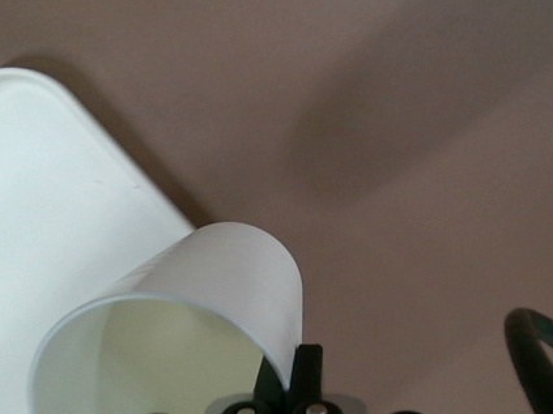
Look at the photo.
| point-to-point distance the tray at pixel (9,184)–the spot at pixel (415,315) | 25 cm |
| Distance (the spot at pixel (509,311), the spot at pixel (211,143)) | 22 cm |
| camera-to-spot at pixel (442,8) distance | 26 cm |
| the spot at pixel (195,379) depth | 19 cm |
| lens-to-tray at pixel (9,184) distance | 30 cm |
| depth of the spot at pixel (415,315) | 32 cm |
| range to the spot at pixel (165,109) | 28 cm |
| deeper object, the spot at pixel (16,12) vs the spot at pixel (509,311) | The spot at pixel (509,311) |
